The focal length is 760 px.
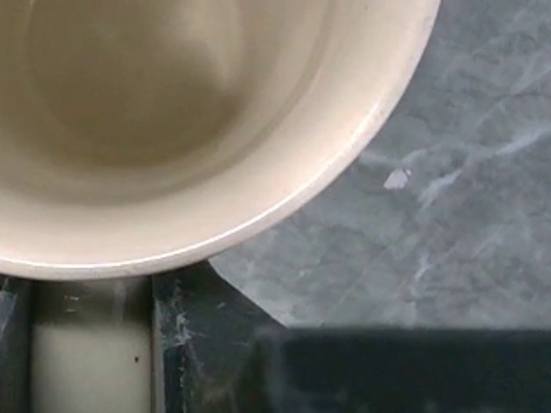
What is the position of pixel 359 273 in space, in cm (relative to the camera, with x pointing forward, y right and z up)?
(31.9, 3.2, -2.6)

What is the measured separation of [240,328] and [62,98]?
0.104 metres

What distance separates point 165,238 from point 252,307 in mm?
14

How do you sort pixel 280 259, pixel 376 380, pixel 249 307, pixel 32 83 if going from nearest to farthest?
pixel 376 380, pixel 249 307, pixel 32 83, pixel 280 259

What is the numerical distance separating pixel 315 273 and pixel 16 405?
21.9cm

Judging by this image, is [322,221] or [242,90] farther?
[322,221]

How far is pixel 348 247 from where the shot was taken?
318 mm

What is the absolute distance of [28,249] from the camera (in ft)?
0.300

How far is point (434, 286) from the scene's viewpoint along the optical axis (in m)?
0.327

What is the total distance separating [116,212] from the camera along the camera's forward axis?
10.6cm

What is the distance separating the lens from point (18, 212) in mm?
102

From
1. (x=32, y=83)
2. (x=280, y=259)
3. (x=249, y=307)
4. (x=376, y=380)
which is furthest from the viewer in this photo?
(x=280, y=259)

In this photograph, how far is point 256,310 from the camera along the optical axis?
0.095 metres

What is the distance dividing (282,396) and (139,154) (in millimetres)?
142

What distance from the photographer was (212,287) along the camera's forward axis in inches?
4.01

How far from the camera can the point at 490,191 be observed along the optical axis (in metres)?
0.332

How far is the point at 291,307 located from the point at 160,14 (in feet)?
0.541

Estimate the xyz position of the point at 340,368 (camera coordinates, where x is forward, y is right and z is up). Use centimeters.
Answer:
(3.5, 0.3, -0.7)

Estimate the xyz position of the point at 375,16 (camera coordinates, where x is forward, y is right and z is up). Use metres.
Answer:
(0.105, 0.013, 0.026)

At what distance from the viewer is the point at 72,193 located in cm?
12.9

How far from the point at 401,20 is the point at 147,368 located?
0.196 feet

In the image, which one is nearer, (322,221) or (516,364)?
(516,364)
